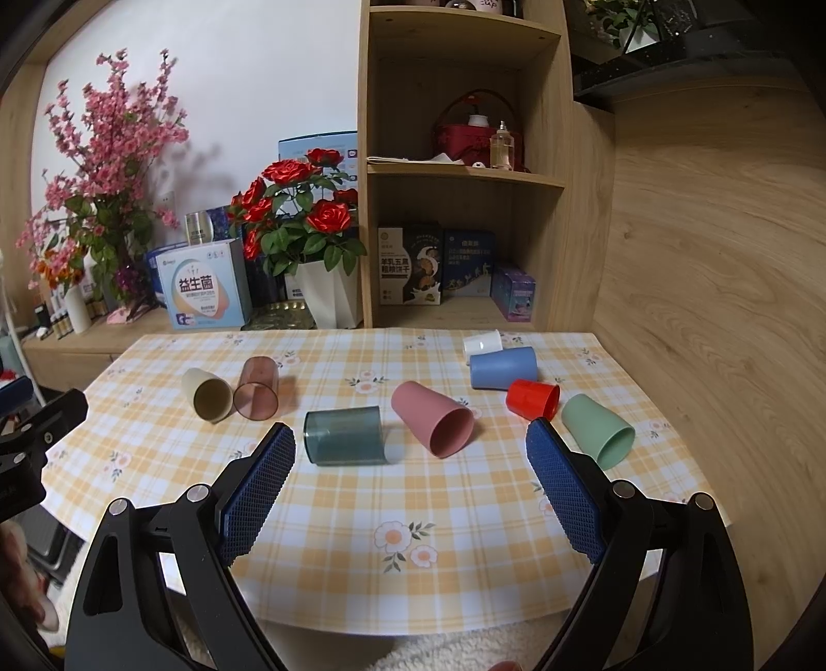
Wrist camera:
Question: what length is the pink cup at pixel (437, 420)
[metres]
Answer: ~0.118 m

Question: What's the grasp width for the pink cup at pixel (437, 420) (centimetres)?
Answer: ~6.3 cm

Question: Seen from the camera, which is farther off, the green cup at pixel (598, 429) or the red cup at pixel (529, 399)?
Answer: the red cup

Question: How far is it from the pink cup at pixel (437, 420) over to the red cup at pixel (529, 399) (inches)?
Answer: ~6.0 in

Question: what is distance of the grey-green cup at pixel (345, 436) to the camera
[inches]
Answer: ~13.6 in

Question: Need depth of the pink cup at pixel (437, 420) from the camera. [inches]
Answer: ~14.0 in

